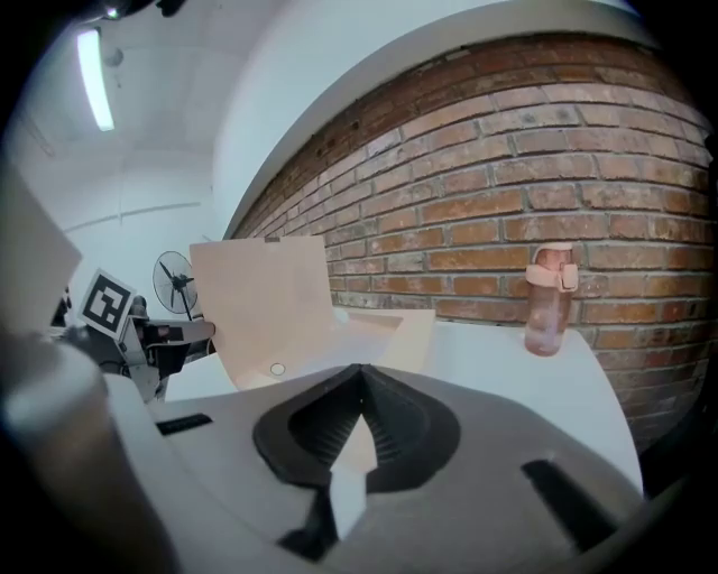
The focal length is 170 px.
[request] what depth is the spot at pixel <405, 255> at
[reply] about 44.4 cm
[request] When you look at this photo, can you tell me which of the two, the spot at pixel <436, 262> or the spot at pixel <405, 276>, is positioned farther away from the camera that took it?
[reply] the spot at pixel <405, 276>
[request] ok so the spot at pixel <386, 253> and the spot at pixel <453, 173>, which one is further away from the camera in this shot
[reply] the spot at pixel <386, 253>
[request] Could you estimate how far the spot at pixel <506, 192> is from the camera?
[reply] about 25.4 cm
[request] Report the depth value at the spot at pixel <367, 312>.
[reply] about 43.5 cm
